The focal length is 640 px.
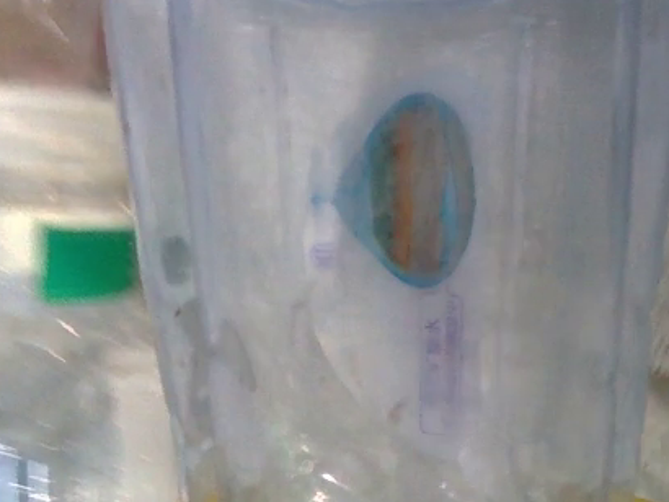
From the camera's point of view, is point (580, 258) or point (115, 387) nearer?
point (580, 258)

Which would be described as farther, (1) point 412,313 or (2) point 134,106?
(2) point 134,106

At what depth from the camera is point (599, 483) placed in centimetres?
11.1

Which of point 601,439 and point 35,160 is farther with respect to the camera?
point 35,160

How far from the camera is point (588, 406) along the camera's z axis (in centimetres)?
11.0

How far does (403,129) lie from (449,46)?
0.71 inches

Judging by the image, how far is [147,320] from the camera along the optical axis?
0.642 ft

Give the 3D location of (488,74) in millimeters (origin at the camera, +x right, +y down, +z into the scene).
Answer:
(29, -33, 117)

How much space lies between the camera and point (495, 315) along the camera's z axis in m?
0.12

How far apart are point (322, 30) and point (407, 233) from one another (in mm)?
48

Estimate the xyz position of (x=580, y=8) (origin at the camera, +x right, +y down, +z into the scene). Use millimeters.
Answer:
(42, -42, 107)

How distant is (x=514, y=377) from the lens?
0.12 m

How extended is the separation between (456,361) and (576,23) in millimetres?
65

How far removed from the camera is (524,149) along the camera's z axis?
113 mm

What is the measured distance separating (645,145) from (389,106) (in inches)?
1.97

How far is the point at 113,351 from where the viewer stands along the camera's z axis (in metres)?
0.21

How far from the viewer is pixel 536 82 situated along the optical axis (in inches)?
4.39
